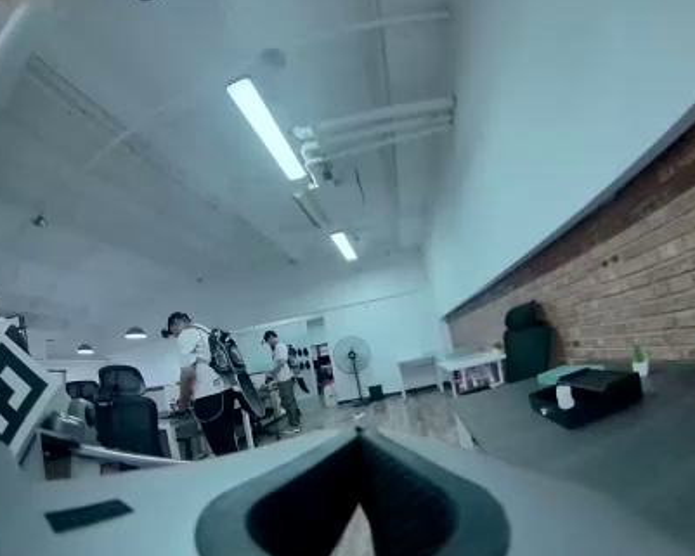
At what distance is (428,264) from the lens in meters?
5.234

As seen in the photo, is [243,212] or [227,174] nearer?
[227,174]

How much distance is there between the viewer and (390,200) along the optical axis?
4033 mm

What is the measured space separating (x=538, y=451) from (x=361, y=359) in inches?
198.66

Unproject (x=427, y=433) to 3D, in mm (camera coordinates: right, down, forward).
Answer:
(906, 1795, 2614)

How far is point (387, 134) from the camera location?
7.322 ft

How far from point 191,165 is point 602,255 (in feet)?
12.511

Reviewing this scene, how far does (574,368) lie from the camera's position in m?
0.873

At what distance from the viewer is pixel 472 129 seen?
172.8 centimetres

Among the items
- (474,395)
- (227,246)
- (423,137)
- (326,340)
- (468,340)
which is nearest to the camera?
(474,395)

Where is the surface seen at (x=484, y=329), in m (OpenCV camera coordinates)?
(1.632, 0.607, 2.827)

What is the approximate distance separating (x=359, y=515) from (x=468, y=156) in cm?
282.2

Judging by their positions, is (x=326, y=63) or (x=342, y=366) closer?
(x=326, y=63)

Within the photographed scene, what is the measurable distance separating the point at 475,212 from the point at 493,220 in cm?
35.2

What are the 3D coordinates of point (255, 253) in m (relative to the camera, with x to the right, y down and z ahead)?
(-1.946, -0.526, 5.422)

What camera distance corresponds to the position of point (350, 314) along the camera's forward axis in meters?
5.560

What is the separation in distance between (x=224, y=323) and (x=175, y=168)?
3.892 metres

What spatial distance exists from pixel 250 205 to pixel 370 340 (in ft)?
11.429

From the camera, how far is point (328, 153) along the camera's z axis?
230.3 centimetres

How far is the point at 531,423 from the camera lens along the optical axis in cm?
59.0

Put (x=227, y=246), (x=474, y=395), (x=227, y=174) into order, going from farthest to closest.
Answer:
(x=227, y=246), (x=227, y=174), (x=474, y=395)

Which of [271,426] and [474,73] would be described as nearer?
[474,73]

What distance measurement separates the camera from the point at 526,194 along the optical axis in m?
1.251
